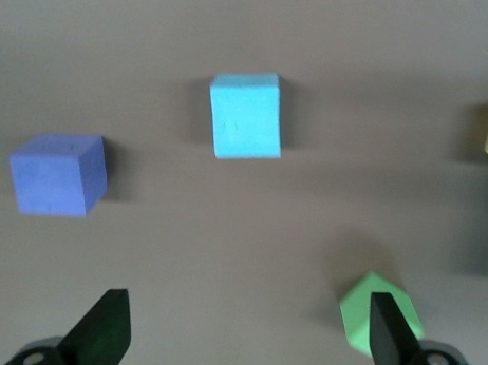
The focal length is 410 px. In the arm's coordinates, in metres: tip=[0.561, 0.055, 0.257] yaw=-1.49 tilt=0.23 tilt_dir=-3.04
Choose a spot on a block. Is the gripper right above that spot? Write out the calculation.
Block: at (58, 171)
Going straight down, the gripper lands at: (263, 141)
Error right in the image: about -0.186 m
Error up in the image: about -0.025 m
Image right, in the arm's axes = (cos(yaw), sin(yaw)) = (cos(-1.49), sin(-1.49)) = (0.081, -0.997)
Image up, in the arm's axes = (-sin(yaw), cos(yaw)) = (0.997, 0.081)
Move = error right * image right + error up * image up = -0.186 * (0.081, -0.997) + (-0.025) * (0.997, 0.081) = (-0.040, 0.183) m
Goal = tip + move = (0.561, 0.055) + (-0.040, 0.183) = (0.521, 0.238) m
Length of the move = sqrt((-0.040)^2 + 0.183^2) = 0.187 m
Lined up (within 0.02 m)? 0.187 >= 0.02, so no
